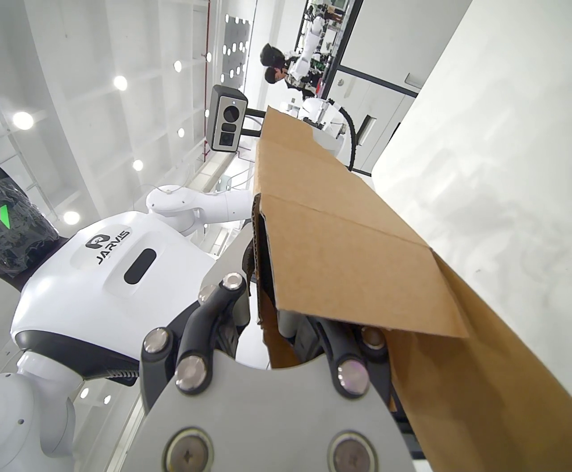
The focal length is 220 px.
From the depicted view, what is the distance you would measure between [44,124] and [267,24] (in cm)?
488.6

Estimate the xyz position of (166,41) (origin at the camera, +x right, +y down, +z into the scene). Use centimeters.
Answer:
(-213.8, -374.1, 399.5)

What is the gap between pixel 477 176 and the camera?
297 mm

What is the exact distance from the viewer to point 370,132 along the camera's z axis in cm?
82.4

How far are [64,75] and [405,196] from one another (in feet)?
14.449

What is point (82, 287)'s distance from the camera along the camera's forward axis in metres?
0.298

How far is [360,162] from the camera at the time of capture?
3.035 feet

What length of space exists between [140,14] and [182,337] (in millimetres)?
5509

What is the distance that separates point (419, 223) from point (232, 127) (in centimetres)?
37.3

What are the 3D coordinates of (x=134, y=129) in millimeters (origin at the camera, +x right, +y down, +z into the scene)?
(-2694, -1951, 4022)

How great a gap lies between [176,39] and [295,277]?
6122 mm

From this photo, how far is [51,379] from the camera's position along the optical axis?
281 mm

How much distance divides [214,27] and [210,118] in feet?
22.347

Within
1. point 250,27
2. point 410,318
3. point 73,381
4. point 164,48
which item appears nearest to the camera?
point 410,318

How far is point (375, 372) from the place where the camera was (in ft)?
0.208

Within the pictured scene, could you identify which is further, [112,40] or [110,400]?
[110,400]

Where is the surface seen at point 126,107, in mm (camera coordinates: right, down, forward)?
(-2664, -2222, 3739)

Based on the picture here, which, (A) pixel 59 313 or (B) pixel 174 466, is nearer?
(B) pixel 174 466

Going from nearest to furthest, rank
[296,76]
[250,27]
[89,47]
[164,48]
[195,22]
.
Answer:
[296,76], [89,47], [164,48], [195,22], [250,27]

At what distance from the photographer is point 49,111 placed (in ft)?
8.941

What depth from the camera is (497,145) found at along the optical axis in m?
0.272

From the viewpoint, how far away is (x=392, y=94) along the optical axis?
71.6cm

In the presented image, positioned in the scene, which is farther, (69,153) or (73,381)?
(69,153)
